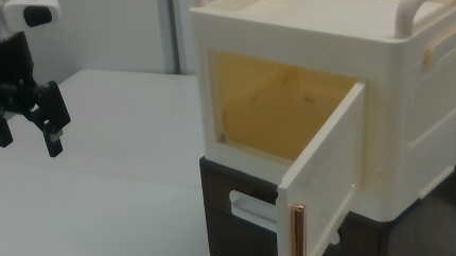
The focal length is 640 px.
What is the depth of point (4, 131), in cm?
91.2
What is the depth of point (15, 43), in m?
0.788
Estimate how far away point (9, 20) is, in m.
0.761
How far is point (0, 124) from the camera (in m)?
0.902
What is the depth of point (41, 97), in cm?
80.8
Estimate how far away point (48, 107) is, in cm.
81.4
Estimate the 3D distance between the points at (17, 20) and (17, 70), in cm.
6.3
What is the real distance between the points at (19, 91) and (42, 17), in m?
0.101
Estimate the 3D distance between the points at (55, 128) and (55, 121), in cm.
0.9
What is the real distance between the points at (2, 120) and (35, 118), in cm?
9.3
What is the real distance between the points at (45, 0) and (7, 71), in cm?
9.7
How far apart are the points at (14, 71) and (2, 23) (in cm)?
6.2
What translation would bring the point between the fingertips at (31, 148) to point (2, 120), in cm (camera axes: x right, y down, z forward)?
-4.1, -3.9, 0.5
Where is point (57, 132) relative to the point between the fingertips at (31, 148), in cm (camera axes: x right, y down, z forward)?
4.4, -1.7, -4.4
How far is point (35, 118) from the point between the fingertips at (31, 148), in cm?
7.5
